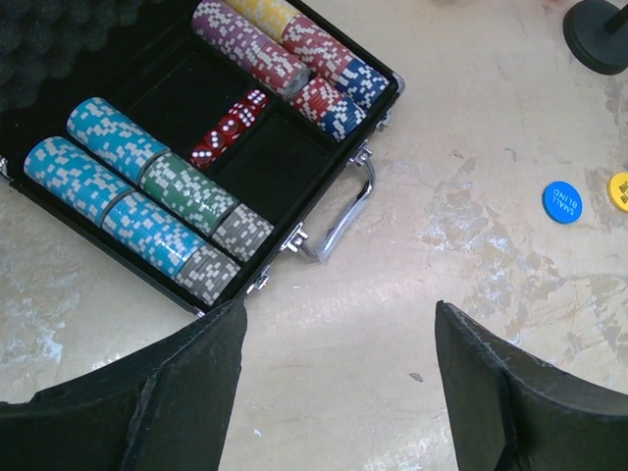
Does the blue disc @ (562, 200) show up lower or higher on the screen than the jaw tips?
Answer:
higher
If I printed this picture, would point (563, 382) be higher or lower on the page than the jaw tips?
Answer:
lower
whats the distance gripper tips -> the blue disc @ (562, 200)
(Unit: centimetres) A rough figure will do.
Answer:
41 centimetres
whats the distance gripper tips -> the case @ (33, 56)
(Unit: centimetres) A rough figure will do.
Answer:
32 centimetres
